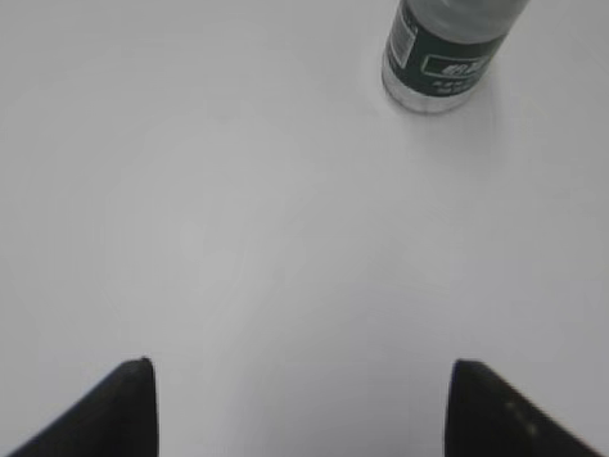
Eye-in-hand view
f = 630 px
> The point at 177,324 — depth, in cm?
33.9
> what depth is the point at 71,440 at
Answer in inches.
3.4
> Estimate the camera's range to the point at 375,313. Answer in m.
0.344
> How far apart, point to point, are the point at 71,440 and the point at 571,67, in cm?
38.7
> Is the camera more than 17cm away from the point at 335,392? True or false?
True.
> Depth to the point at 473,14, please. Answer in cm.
29.3
